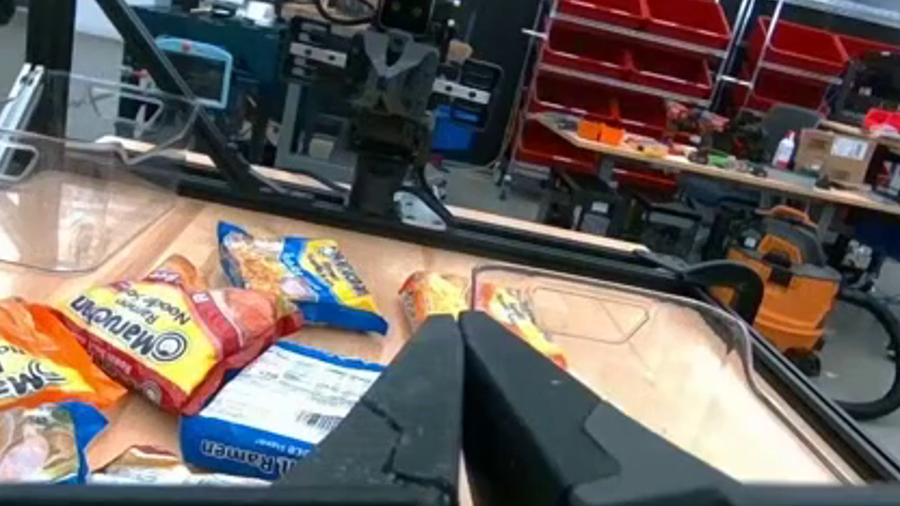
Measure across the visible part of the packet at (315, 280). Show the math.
True size ≈ 11.2 cm
Edge pixels: (223, 265), (366, 289)
Size in the image = √((366 - 223)² + (289 - 265)²) = 145 px
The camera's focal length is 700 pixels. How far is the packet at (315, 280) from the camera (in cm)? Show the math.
Distance = focal length · true size / size in the image = 700 · 11.2 / 145 = 54.1 cm
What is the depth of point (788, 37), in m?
4.416
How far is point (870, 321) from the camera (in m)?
3.667
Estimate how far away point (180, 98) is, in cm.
71.7
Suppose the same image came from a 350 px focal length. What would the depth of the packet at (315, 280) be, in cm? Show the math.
Distance = focal length · true size / size in the image = 350 · 11.2 / 145 = 27.0 cm
